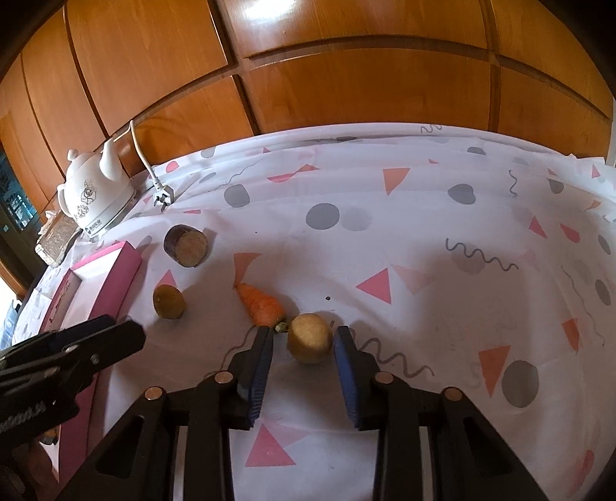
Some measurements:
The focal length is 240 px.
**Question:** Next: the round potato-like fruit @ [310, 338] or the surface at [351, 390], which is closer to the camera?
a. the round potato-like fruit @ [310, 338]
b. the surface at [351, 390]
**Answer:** b. the surface at [351, 390]

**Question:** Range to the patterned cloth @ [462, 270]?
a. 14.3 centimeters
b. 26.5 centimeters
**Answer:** a. 14.3 centimeters

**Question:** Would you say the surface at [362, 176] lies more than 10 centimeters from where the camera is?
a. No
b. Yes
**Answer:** b. Yes

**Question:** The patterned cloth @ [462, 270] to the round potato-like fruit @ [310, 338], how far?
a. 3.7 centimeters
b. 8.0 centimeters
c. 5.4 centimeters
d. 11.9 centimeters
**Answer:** d. 11.9 centimeters

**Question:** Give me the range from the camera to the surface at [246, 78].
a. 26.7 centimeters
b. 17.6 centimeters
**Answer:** a. 26.7 centimeters

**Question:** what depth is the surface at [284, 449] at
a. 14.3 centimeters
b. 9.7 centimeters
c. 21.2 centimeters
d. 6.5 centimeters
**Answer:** b. 9.7 centimeters

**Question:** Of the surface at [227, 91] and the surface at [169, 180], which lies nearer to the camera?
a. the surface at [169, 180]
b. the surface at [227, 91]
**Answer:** b. the surface at [227, 91]

